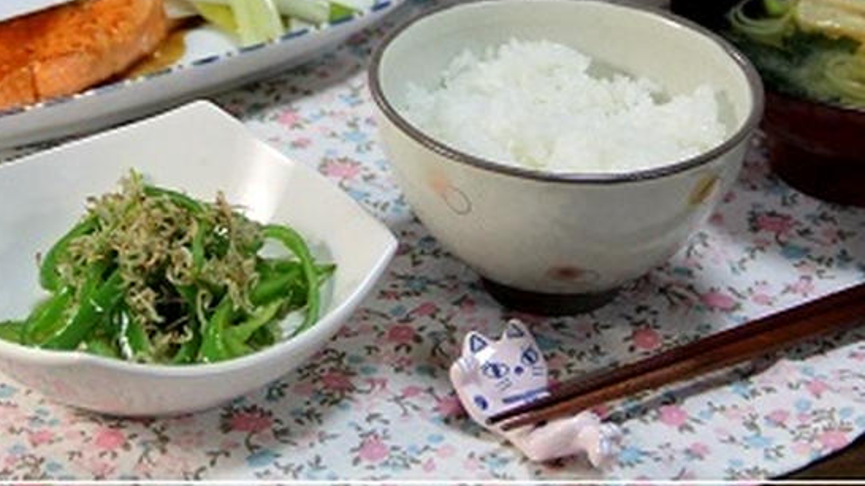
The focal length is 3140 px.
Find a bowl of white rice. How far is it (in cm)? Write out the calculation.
Position in the image: (563, 136)
Edge pixels: (379, 124), (743, 152)
Size in pixels = √((743 − 379)² + (152 − 124)²) = 365 px
True size ≈ 10.8 cm
Depth = focal length × true size / size in pixels = 3140 × 10.8 / 365 = 92.9 cm
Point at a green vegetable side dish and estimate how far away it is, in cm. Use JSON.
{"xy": [170, 282], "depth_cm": 88.4}
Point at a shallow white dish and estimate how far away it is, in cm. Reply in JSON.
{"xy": [54, 197], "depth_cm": 94.4}
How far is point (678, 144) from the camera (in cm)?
92.4
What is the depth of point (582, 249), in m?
0.896
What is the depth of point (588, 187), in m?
0.881
